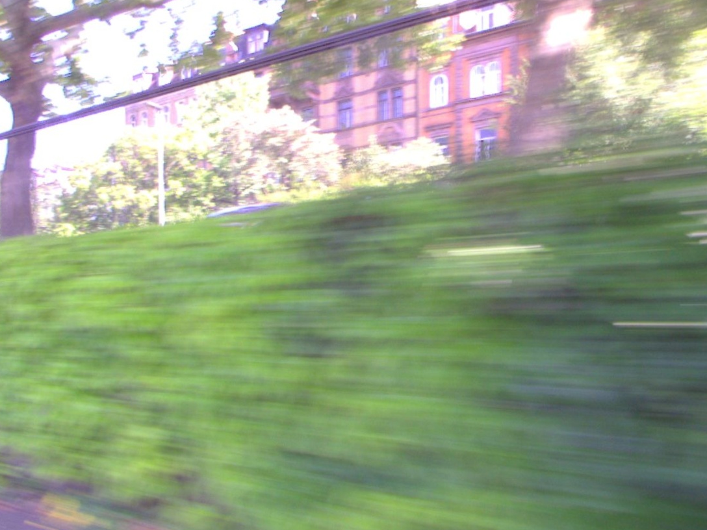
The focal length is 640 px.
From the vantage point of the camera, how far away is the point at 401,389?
2772 millimetres

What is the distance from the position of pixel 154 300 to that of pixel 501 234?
7.09 feet

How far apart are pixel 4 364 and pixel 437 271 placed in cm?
344

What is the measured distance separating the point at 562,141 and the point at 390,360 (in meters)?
1.15

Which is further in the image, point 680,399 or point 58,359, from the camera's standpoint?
point 58,359

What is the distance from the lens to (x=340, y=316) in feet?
10.2

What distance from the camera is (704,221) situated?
216 centimetres

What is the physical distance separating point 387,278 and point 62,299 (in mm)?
2489

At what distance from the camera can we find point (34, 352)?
4461 millimetres

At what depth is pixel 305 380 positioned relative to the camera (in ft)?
10.2

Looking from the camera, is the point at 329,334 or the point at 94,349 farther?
the point at 94,349

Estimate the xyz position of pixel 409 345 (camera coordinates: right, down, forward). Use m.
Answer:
(0.25, 0.34, 2.79)

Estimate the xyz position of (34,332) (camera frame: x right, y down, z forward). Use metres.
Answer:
(-2.28, 0.46, 4.57)

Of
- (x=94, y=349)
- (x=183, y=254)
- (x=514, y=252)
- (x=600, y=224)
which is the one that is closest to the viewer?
(x=600, y=224)

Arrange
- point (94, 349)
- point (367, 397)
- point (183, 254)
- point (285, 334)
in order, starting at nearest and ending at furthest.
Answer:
point (367, 397), point (285, 334), point (183, 254), point (94, 349)

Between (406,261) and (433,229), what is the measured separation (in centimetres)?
20

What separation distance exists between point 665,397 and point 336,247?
164 centimetres

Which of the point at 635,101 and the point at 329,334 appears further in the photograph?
the point at 329,334

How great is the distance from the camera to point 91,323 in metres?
3.87

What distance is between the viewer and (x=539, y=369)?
2.23 m

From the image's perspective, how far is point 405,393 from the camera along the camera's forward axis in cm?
277

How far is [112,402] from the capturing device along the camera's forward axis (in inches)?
163

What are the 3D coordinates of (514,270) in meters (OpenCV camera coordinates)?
(0.61, 0.02, 2.39)
